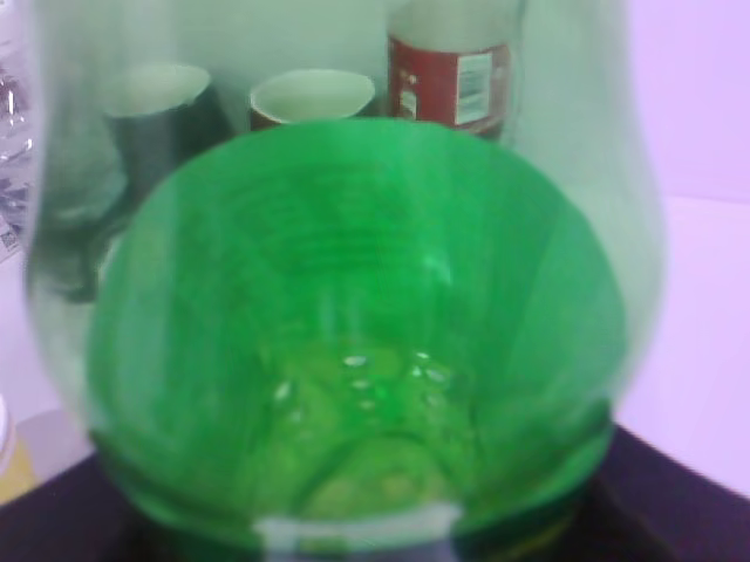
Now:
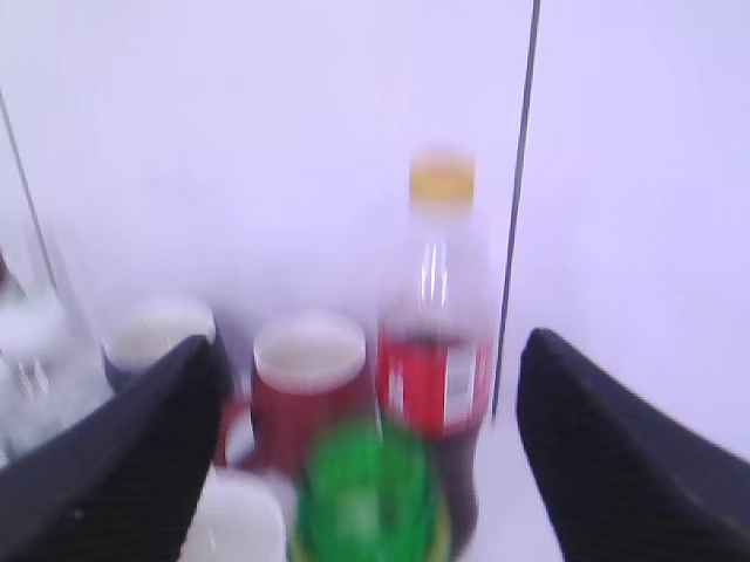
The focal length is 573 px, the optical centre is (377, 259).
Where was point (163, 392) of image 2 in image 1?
on the gripper
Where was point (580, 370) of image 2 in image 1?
on the gripper
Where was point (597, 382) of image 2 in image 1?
on the gripper
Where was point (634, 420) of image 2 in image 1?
on the gripper
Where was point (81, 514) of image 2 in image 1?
on the gripper
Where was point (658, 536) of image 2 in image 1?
on the gripper
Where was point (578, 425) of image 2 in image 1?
on the gripper
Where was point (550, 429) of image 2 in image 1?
on the gripper
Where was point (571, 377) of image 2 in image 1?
on the gripper
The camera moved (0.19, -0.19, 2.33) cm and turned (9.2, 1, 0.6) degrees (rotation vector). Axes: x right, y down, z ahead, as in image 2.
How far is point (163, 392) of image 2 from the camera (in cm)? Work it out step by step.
Match in image 1: it moves with the camera, so can't triangulate
Depth by eye: about 9.3 cm
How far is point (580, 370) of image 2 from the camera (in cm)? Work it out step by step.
Match in image 1: it moves with the camera, so can't triangulate
Depth by eye: about 10.0 cm
